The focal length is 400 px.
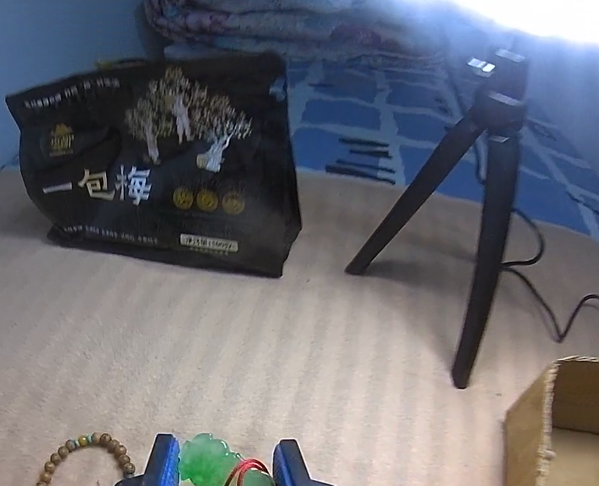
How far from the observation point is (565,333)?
279 mm

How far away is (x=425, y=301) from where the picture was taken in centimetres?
29.8

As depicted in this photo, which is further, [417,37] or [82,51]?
[417,37]

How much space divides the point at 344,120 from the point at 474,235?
0.313 meters

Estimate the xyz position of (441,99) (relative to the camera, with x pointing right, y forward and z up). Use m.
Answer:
(0.291, 0.747, 0.299)

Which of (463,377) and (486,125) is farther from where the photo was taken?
(463,377)

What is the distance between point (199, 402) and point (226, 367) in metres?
0.030

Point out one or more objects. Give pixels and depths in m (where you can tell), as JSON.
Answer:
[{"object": "brown bead necklace", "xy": [80, 458]}, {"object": "black tripod", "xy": [497, 205], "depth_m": 0.215}, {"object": "black snack bag", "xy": [165, 176], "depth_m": 0.289}, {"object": "green jade pendant", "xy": [218, 468], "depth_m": 0.104}, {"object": "tan blanket", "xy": [152, 347], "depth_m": 0.250}, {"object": "cardboard box", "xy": [539, 477], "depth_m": 0.135}]

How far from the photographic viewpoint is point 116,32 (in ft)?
2.646

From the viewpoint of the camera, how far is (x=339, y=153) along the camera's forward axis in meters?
0.510

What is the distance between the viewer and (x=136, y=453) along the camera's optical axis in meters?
0.190

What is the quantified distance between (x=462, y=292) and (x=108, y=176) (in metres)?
0.300

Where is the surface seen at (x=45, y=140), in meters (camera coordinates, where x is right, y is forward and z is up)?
(-0.207, 0.289, 0.100)

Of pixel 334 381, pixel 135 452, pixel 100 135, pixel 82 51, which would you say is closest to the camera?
pixel 135 452

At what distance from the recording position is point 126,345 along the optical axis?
250 mm

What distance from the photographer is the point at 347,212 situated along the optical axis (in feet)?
1.238

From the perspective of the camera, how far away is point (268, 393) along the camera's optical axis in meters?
0.228

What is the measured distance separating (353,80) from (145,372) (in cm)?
73.5
